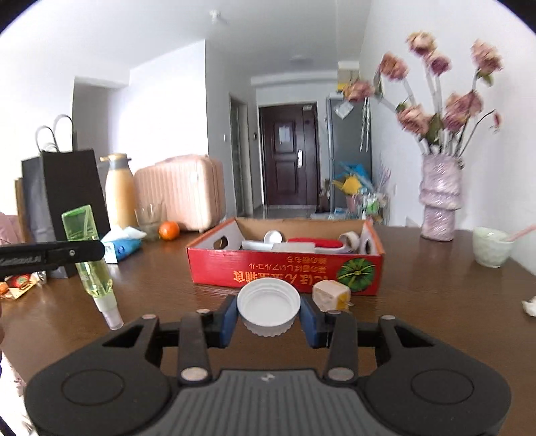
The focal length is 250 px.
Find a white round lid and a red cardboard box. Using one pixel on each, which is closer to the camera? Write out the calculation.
White round lid: pixel (268, 307), depth ≈ 12.6 cm
Red cardboard box: pixel (284, 268), depth ≈ 38.3 cm
Depths: 12.6 < 38.3
Closer: white round lid
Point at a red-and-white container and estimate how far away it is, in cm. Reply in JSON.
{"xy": [308, 243], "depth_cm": 48.7}
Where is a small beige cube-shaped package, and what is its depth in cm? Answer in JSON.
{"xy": [332, 295], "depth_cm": 30.8}
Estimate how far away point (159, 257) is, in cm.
57.9
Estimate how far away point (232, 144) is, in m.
3.781
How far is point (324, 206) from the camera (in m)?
4.396
